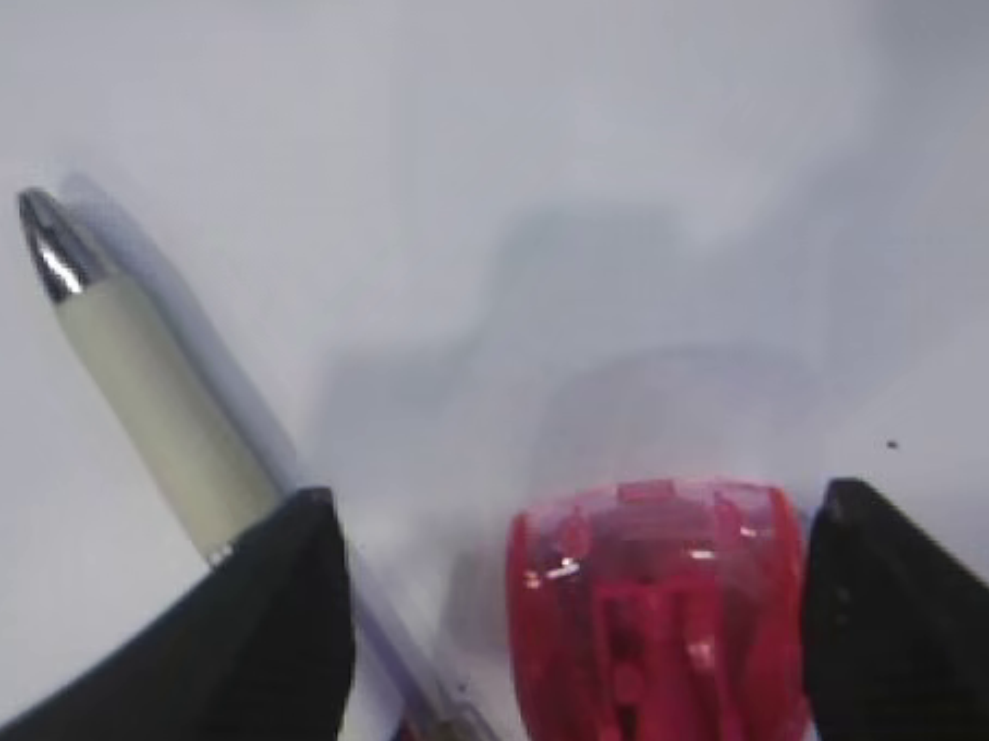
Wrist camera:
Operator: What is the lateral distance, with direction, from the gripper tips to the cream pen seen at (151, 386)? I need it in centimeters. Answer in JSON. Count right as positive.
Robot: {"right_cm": -5.4}
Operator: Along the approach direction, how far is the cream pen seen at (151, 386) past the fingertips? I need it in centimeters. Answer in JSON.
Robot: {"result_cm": 2.3}
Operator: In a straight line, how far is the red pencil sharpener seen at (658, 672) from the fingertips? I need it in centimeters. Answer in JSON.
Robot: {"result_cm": 2.6}
